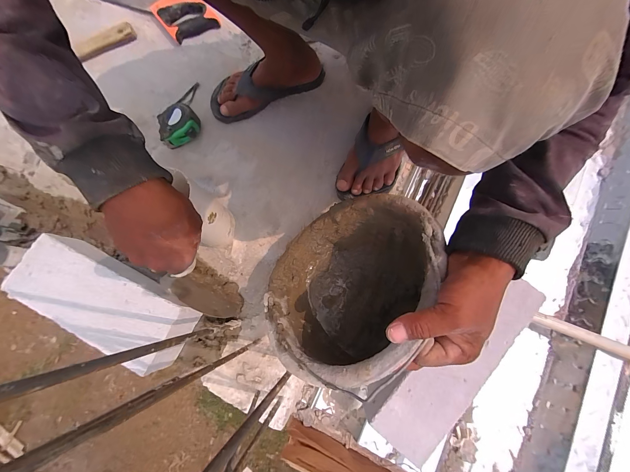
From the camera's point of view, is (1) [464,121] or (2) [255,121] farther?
(2) [255,121]

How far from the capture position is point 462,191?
0.57m

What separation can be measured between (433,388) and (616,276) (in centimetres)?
47.2

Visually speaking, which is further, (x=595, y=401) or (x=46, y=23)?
(x=595, y=401)

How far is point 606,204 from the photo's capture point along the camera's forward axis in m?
0.61

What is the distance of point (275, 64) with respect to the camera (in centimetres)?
51.1

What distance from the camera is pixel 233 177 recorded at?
1.839 ft

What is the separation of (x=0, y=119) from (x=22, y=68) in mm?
695

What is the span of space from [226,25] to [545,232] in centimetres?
76.1

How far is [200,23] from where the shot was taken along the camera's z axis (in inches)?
24.67

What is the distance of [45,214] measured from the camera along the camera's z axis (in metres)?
0.51

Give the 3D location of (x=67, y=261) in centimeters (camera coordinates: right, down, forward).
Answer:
(-36.6, 3.8, 39.1)

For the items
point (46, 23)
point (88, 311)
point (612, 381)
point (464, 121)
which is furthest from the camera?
point (612, 381)

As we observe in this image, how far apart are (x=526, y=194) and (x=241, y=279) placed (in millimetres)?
445

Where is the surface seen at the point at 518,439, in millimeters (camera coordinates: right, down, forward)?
(387, 386, 503)

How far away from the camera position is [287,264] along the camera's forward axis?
16.37 inches

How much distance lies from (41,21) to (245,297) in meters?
0.41

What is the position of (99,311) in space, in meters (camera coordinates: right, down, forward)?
(-0.301, 0.105, 0.370)

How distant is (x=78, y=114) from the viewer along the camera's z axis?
20.8cm

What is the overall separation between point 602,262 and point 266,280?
0.70m

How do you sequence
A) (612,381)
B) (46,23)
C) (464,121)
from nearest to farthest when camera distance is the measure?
1. (464,121)
2. (46,23)
3. (612,381)

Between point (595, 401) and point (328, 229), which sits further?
point (595, 401)

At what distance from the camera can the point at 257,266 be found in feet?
1.68
